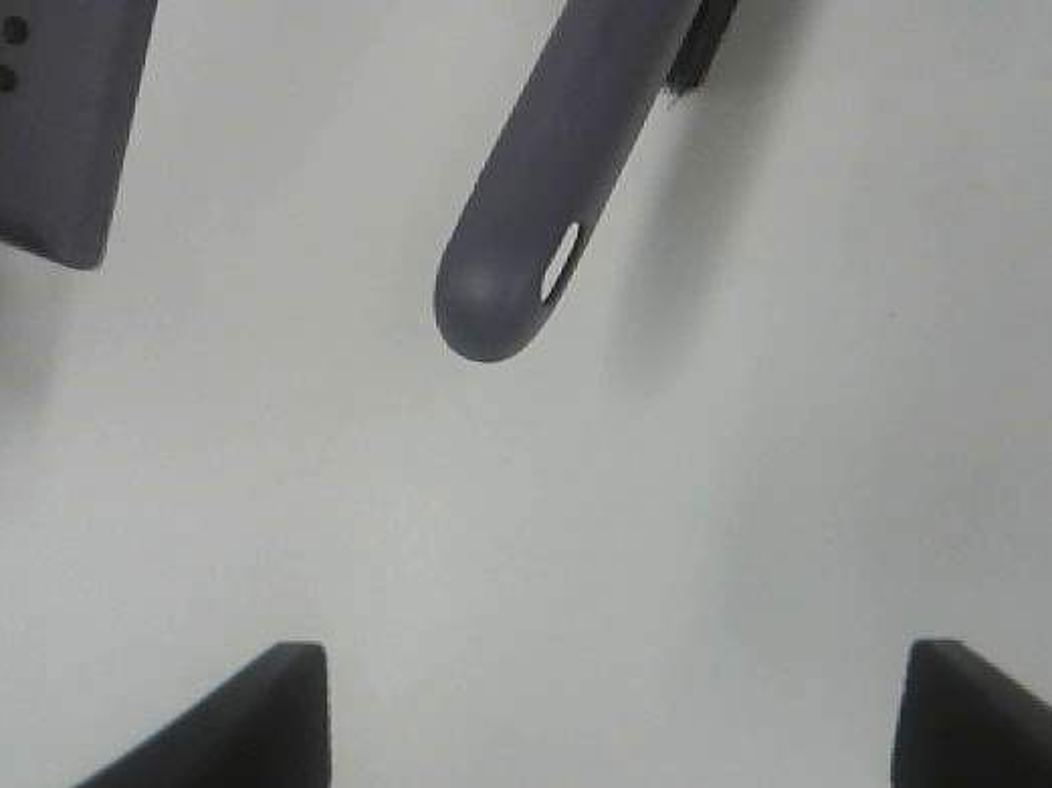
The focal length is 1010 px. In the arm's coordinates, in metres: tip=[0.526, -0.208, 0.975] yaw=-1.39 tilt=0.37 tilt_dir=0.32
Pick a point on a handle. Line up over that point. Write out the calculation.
Handle: pixel (568, 136)
Going straight down, the gripper lands at: (632, 539)
Error right in the picture ≈ -0.014 m
Error up in the picture ≈ 0.105 m
Picture right, in the arm's axes = (cos(yaw), sin(yaw)) = (cos(-1.39), sin(-1.39)) = (0.180, -0.984)
Picture up, in the arm's axes = (-sin(yaw), cos(yaw)) = (0.984, 0.180)
Move = error right · picture right + error up · picture up = -0.014 · (0.180, -0.984) + 0.105 · (0.984, 0.180) = (0.101, 0.033) m
New position = tip + move = (0.526, -0.208) + (0.101, 0.033) = (0.627, -0.175) m
Length of the move = √(0.101² + 0.033²) = 0.106 m
Lined up before moving (within 0.02 m)? 0.106 ≥ 0.02, so no
